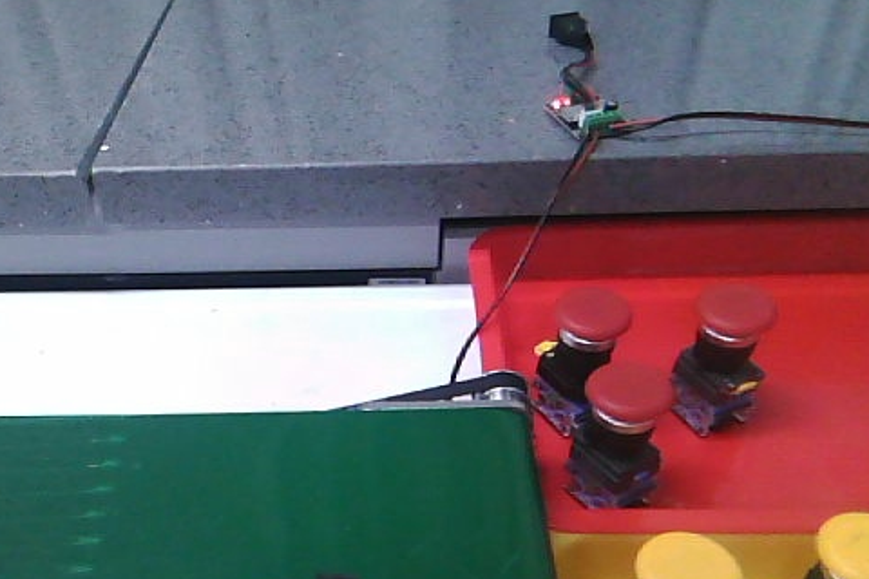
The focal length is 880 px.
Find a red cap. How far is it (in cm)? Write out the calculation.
Location: (592, 312)
Edges: (556, 313), (630, 313)
Apparent size = 630 - 556 = 74 px
Physical size ~ 3.6 cm
Depth = focal length * physical size / apparent size = 880 * 3.6 / 74 = 42.8 cm
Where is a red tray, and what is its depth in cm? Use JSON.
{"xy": [810, 456], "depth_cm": 46.1}
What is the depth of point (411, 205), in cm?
54.9
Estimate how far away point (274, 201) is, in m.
0.553
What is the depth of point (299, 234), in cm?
58.9
